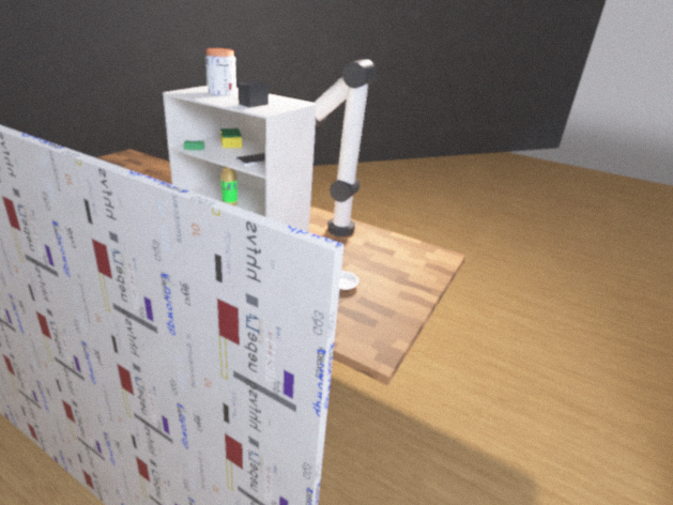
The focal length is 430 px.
Pick the nearer of the bottle at [229, 186] and the box at [253, 94].
a. the box
b. the bottle
a
Checking: how far is pixel [294, 225] from my camera right now?
a. 197 centimeters
b. 138 centimeters
b
Who's closer to the camera, pixel [377, 368] or pixel [347, 274]?
a. pixel [377, 368]
b. pixel [347, 274]
a
At what distance from the camera does the sponge at [230, 138] appear?
a. 73 centimeters
b. 40 centimeters
c. 134 centimeters
d. 247 centimeters
c
I want to know how far the jar at [220, 72] is from the camera.
a. 75 centimeters
b. 198 centimeters
c. 122 centimeters
c
how far away is pixel [484, 310] from the camera in this shot
a. 239 centimeters
b. 398 centimeters
a
Guess how far pixel [271, 143] is from the lens.
a. 113 centimeters
b. 31 centimeters
c. 16 centimeters
d. 59 centimeters
a
